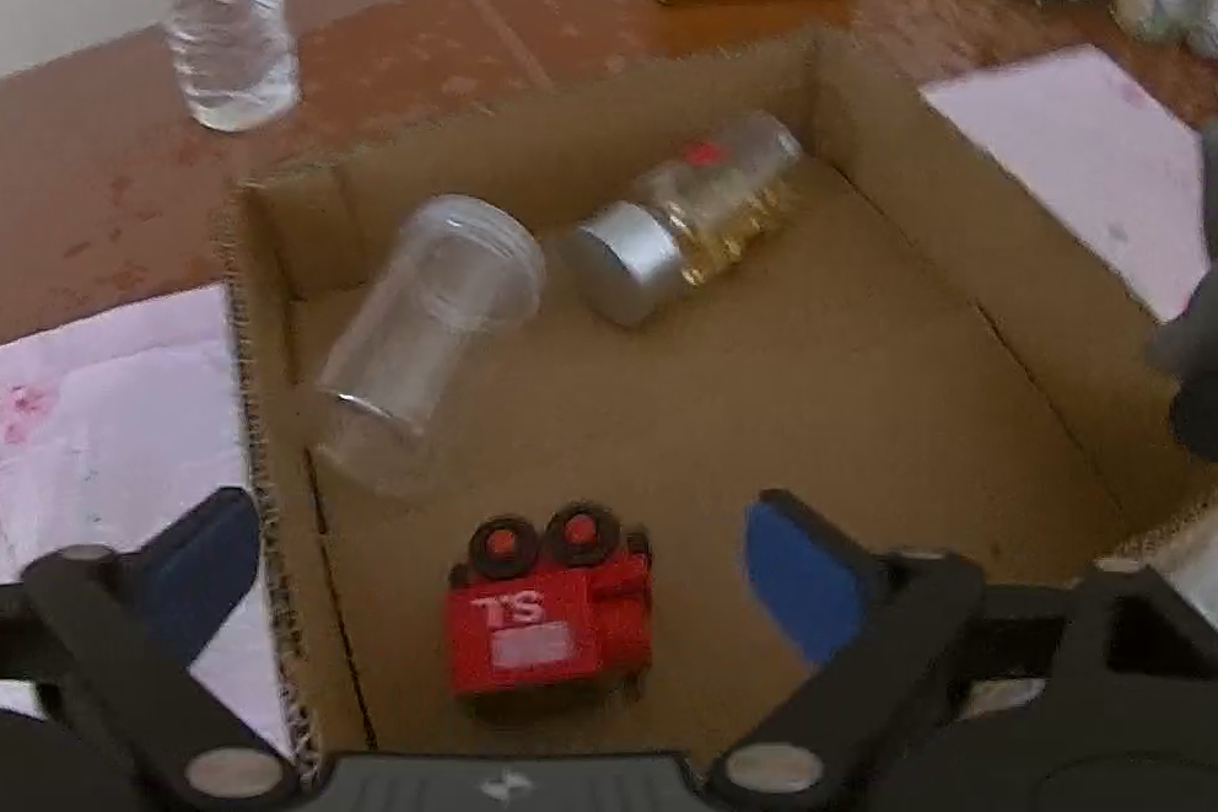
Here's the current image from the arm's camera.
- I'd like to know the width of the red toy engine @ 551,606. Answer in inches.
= 2.0
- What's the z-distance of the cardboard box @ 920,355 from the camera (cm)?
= 29.2
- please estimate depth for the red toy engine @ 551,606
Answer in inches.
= 8.5
